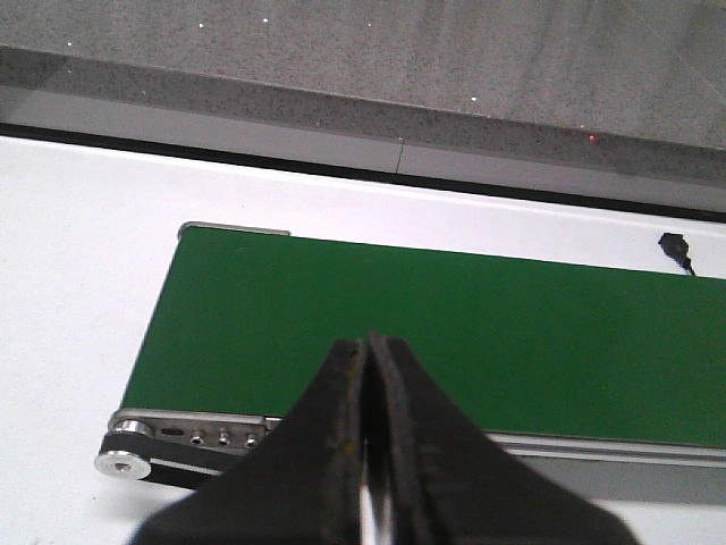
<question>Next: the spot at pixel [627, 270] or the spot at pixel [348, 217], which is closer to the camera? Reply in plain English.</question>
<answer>Of the spot at pixel [627, 270] and the spot at pixel [348, 217], the lower depth value goes to the spot at pixel [627, 270].</answer>
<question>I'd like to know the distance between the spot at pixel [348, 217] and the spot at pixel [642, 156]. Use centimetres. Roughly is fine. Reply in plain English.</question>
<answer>Measured in 3D, the distance from the spot at pixel [348, 217] to the spot at pixel [642, 156] is 31 centimetres.</answer>
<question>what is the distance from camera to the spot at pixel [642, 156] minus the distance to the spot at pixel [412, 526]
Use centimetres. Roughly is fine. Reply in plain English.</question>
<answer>Along the optical axis, the spot at pixel [642, 156] is offset behind the spot at pixel [412, 526] by 53 centimetres.</answer>
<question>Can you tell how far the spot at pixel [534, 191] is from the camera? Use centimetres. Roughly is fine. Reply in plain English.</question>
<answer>The camera's distance to the spot at pixel [534, 191] comes out to 62 centimetres.</answer>
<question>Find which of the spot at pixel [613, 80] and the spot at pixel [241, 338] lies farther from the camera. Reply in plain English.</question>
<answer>Between the spot at pixel [613, 80] and the spot at pixel [241, 338], the more distant from the lens is the spot at pixel [613, 80].</answer>
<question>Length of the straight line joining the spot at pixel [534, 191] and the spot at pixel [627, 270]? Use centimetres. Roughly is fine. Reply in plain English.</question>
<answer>The spot at pixel [627, 270] lies at a distance from the spot at pixel [534, 191] of about 19 centimetres.</answer>
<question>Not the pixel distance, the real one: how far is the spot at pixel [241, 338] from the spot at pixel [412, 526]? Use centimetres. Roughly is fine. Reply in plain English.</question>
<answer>As the crow flies, the spot at pixel [241, 338] to the spot at pixel [412, 526] is 31 centimetres.</answer>
